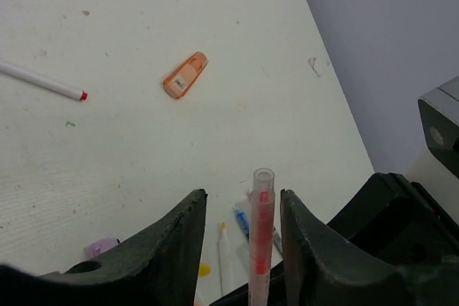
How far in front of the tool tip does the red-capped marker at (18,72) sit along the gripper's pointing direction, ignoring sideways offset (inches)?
5.6 inches from the fingertips.
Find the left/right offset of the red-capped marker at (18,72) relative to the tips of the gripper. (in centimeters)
Best guess: 19.1 centimeters to the left.
